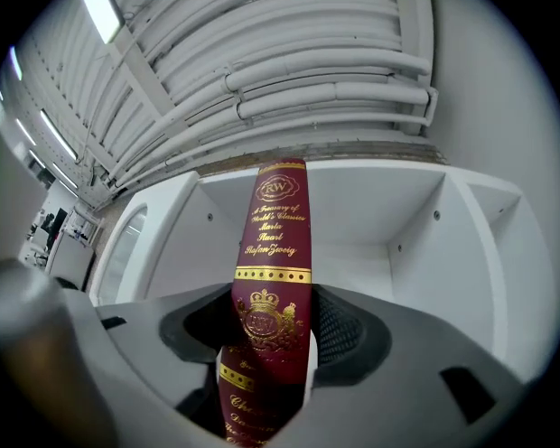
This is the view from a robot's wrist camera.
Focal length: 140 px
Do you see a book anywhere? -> Yes.
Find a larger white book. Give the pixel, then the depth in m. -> I can't tell, because I don't see any larger white book.
